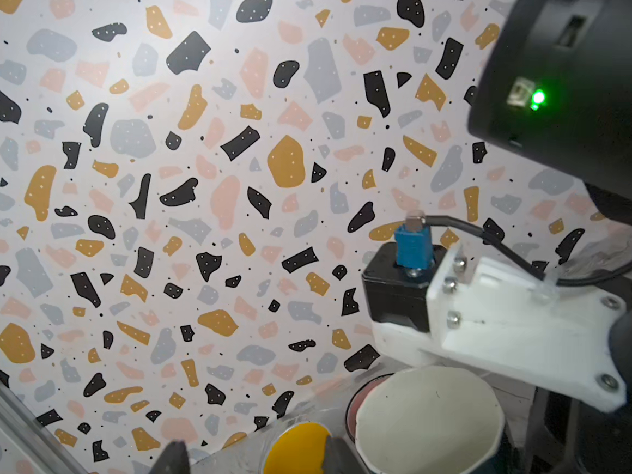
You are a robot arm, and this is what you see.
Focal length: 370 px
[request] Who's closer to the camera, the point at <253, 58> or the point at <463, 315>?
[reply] The point at <463, 315>.
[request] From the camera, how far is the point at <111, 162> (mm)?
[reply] 479 millimetres.
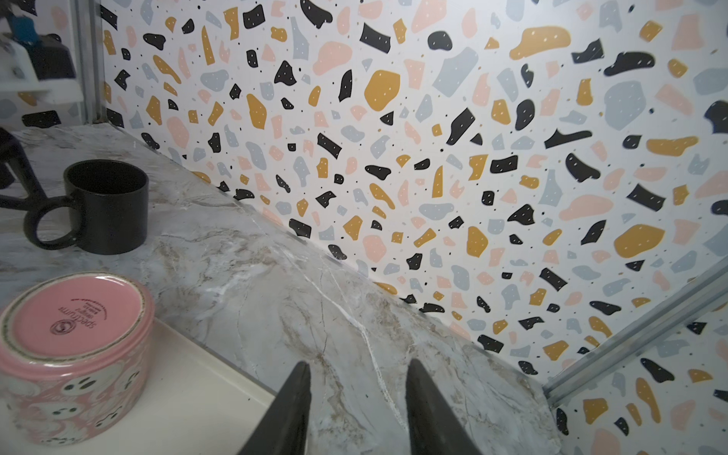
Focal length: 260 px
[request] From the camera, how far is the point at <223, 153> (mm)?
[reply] 566 millimetres.
